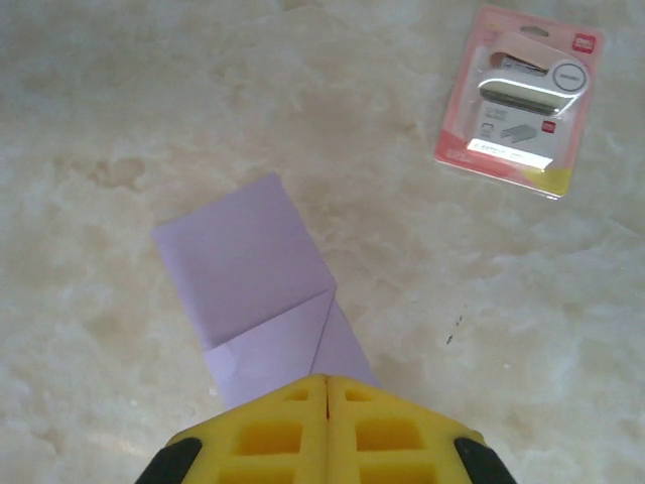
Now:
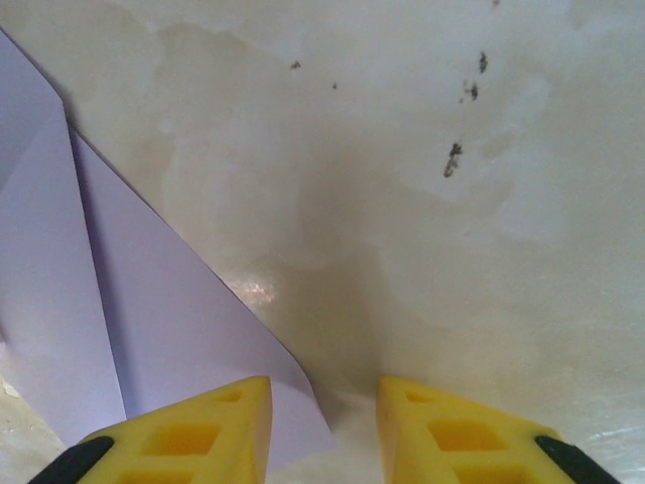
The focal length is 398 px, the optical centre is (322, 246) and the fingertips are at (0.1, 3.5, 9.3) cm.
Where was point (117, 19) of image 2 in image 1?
[363, 270]
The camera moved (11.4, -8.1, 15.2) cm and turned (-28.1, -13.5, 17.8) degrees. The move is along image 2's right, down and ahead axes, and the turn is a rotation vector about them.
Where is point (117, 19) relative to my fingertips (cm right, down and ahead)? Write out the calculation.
Same point in image 1: (363, 270)
Lens distortion: small
Corrected for the turn = (363, 270) rotated by (28.1, 13.5, -17.8) degrees = (445, 27)
Parallax in x = 445 - 117 = 328 px
Pixels from centre = 445 - 322 = 123 px
Depth = (focal length * move right - pixels from centre * move ahead) / parallax = (398 * 11.4 - 123 * 15.2) / 328 = (4537.2 - 1869.6) / 328 = 2667.6 / 328 = 8.1 cm
Right of the camera = (x - centre x) * depth / focal length = (117 - 322) * 8.1 / 398 = -4.2 cm
Down from the camera = (y - centre y) * depth / focal length = (19 - 246) * 8.1 / 398 = -4.6 cm
From the fingertips = (right, down, depth) - fingertips = (-4.2, -4.6, 8.1) - (0.1, 3.5, 9.3) = (-4.3, -8.1, -1.2) cm
Between the fingers? no
